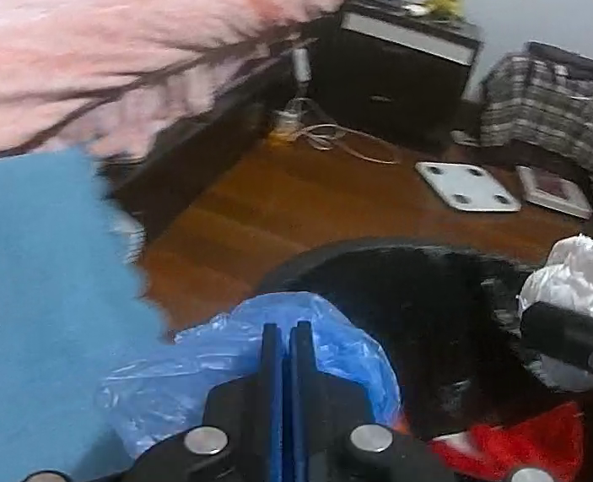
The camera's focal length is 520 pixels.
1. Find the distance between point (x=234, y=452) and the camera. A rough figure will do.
Its depth is about 3 inches.
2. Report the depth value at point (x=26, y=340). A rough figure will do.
I'd say 11 inches.
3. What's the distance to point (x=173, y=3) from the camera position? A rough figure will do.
Somewhere near 40 inches.
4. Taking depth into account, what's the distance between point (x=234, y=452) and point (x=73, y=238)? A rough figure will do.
Best guess: 12 inches.
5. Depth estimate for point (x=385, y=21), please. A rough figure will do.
Around 65 inches.
